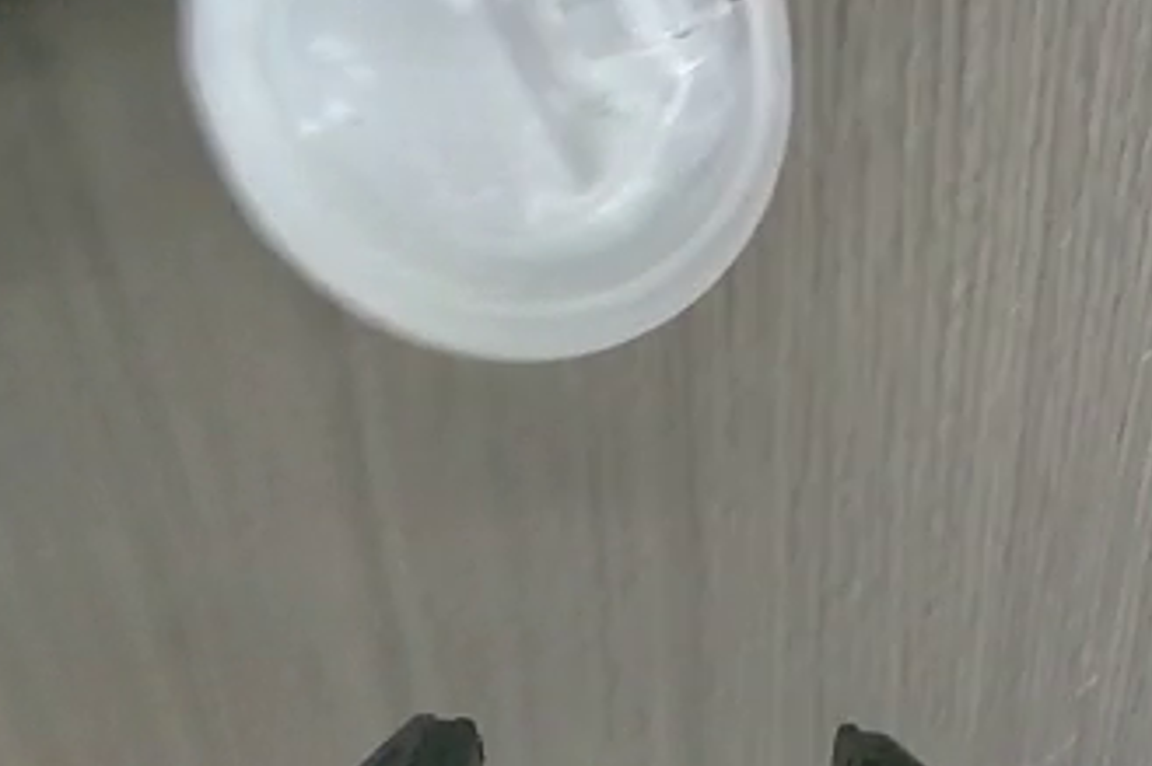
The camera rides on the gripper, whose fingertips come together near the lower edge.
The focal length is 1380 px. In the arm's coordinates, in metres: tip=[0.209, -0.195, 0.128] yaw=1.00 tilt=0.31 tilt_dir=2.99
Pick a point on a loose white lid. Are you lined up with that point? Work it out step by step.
Loose white lid: at (488, 47)
Spot straight below the gripper: (739, 327)
Offset right in the picture ≈ -0.041 m
Offset up in the picture ≈ 0.047 m
Picture right, in the arm's axes = (cos(yaw), sin(yaw)) = (cos(1.00), sin(1.00)) = (0.540, 0.841)
Picture up, in the arm's axes = (-sin(yaw), cos(yaw)) = (-0.841, 0.540)
Move = offset right × picture right + offset up × picture up = -0.041 × (0.540, 0.841) + 0.047 × (-0.841, 0.540) = (-0.062, -0.009) m
Goal = tip + move = (0.209, -0.195) + (-0.062, -0.009) = (0.147, -0.204) m
Distance to move = √((-0.062)² + (-0.009)²) = 0.063 m
Lined up (within 0.02 m)? 0.063 ≥ 0.02, so no
